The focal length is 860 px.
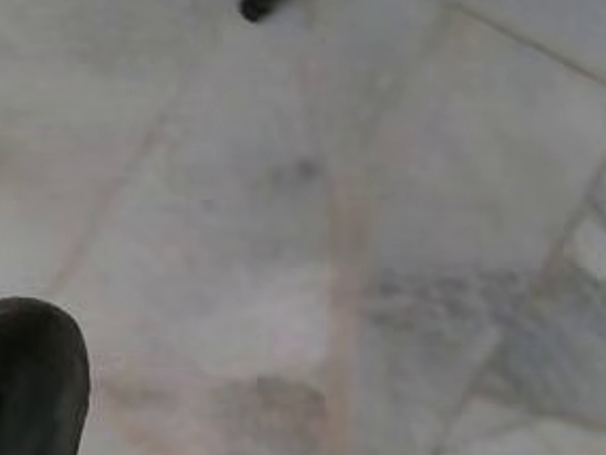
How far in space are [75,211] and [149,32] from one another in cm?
15.5

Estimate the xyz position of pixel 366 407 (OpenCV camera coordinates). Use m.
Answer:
(0.048, 0.136, 0.640)

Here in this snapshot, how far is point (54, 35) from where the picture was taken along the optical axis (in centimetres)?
69.8

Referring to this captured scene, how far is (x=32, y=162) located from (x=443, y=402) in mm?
372

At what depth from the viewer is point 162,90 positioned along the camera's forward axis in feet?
2.253

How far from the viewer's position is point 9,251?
2.207 ft

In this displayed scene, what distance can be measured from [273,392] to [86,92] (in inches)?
11.08

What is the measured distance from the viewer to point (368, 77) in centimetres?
68.1

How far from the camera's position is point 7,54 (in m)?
0.698

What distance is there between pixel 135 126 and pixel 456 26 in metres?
0.262

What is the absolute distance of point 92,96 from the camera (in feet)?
2.260

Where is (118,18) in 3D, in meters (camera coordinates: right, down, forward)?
(-0.149, -0.167, 0.697)

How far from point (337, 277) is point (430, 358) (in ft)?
0.305

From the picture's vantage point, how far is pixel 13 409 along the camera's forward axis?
0.071 m

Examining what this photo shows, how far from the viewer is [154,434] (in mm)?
645

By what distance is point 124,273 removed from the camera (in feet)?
2.184

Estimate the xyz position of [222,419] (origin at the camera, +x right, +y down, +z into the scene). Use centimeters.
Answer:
(-6.2, 14.7, 64.4)

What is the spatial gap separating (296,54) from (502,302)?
0.250 meters
